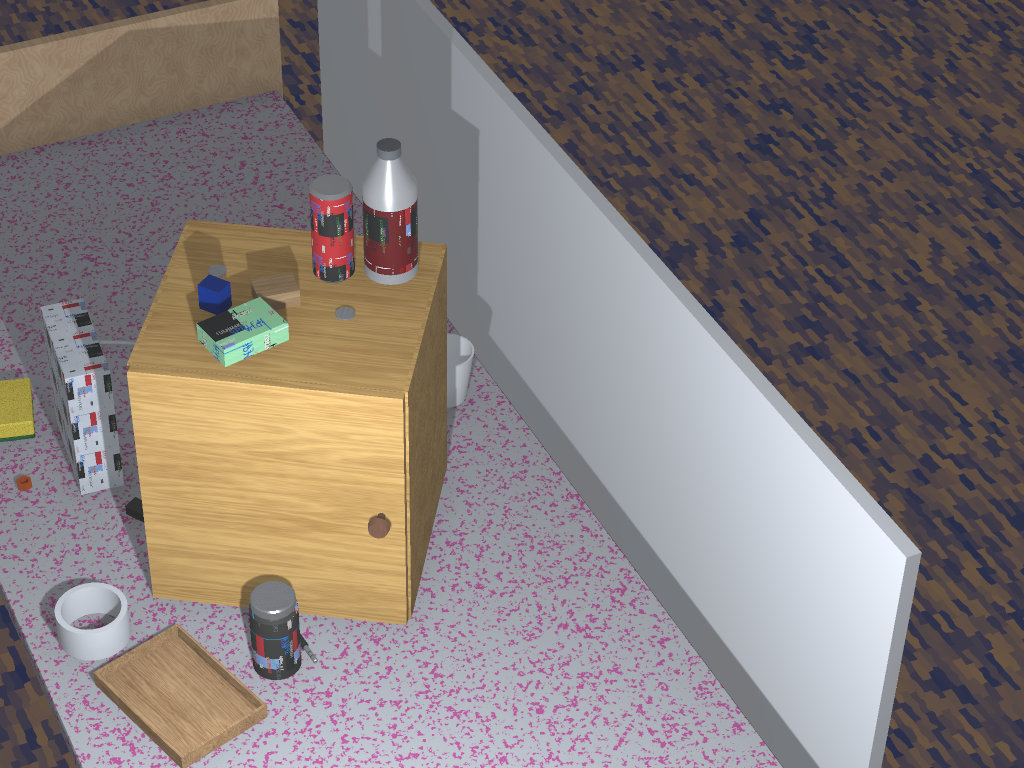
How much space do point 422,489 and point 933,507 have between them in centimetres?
151.1

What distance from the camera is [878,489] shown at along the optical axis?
4150 mm

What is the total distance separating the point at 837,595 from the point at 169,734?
2.713 ft

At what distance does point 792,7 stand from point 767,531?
2920 mm

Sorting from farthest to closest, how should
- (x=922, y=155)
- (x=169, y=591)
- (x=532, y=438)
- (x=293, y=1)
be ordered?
(x=293, y=1)
(x=922, y=155)
(x=532, y=438)
(x=169, y=591)

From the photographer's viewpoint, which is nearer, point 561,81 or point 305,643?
point 305,643

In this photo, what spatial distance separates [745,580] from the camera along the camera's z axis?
2.899m

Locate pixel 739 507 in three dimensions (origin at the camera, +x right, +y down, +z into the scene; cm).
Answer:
(28.8, 15.7, 285.6)

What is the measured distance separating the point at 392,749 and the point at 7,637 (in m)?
1.293

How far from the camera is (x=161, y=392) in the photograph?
2700 mm

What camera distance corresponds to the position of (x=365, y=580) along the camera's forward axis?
2857 mm

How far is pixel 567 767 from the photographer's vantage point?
2726 millimetres

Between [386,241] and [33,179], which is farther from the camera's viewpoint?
[33,179]

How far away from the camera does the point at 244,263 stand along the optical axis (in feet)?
9.369

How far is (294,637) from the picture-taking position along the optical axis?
2.789 metres

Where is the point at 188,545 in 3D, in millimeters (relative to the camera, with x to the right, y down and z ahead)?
(-411, 205, 2860)

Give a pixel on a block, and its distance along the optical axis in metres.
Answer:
[277,290], 2.775 metres

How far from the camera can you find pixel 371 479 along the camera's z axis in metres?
2.744
